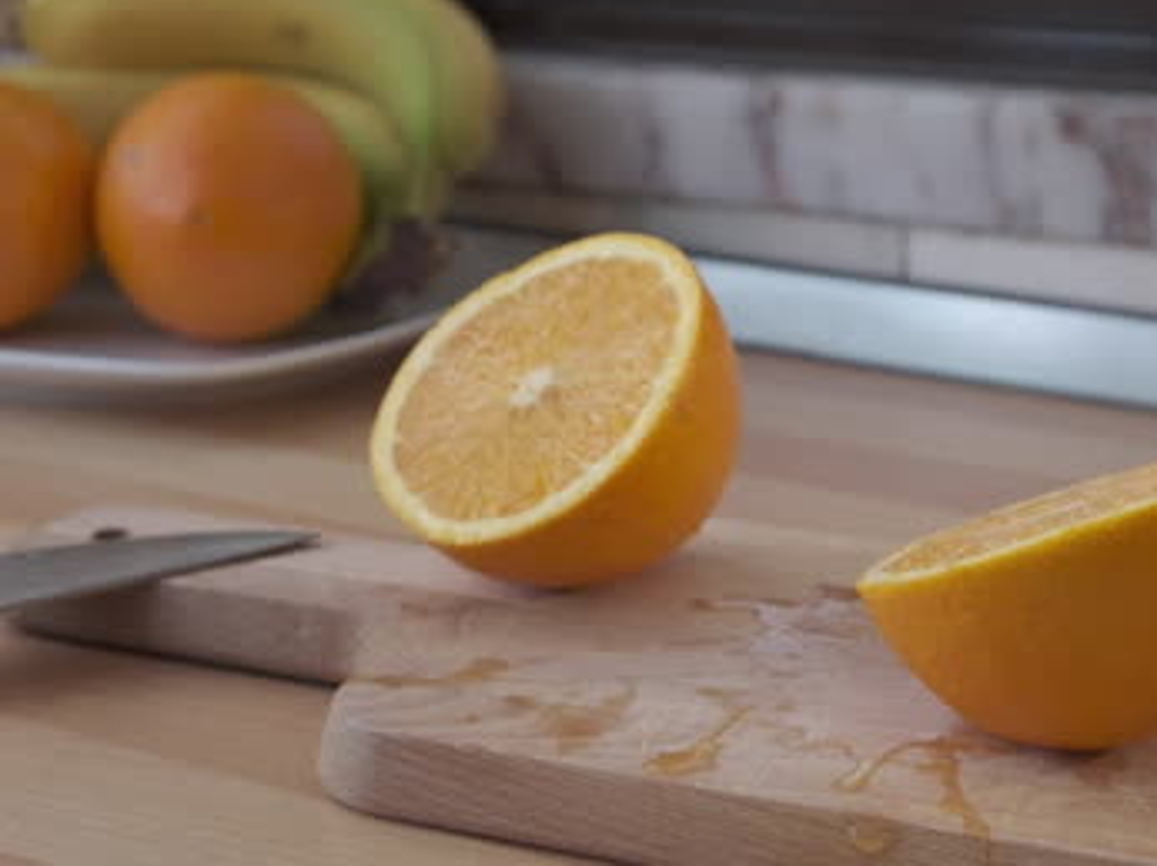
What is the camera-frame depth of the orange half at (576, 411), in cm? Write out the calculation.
Opposite edges: (370, 429), (741, 427)
Real span parallel to the image plane ≈ 7.5 cm
Span in pixels = √((741 - 370)² + (429 - 427)²) = 371 px
Focal length ≈ 3420 px
Depth = focal length × real span / span in pixels = 3420 × 7.5 / 371 = 69.1 cm
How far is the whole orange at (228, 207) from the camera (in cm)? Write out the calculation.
Opposite edges: (93, 207), (364, 207)
Real span parallel to the image plane ≈ 7.0 cm
Span in pixels = 364 - 93 = 271 px
Depth = focal length × real span / span in pixels = 3420 × 7.0 / 271 = 88.3 cm
